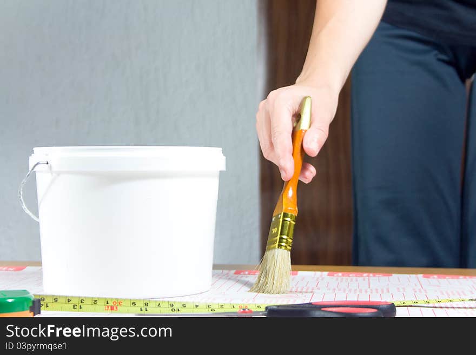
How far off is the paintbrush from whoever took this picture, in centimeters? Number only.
81.0
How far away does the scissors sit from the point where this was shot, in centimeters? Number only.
69.8
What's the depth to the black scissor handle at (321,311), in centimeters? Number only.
69.6
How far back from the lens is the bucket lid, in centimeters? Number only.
75.6
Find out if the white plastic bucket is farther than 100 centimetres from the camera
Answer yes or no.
no
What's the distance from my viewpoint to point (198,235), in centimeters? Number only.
80.5
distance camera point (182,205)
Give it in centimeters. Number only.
78.4
